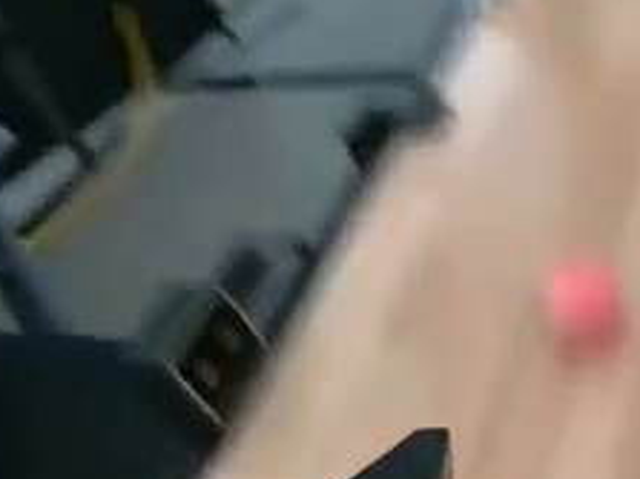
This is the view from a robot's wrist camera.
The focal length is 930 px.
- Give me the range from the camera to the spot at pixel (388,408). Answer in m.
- 0.366 m
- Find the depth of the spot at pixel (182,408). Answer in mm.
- 376 mm
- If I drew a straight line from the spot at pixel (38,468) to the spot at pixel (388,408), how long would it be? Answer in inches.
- 16.8 in
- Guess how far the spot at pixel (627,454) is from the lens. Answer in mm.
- 303 mm
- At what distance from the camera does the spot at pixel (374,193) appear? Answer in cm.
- 47.7 cm
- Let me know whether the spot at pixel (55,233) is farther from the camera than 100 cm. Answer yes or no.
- yes
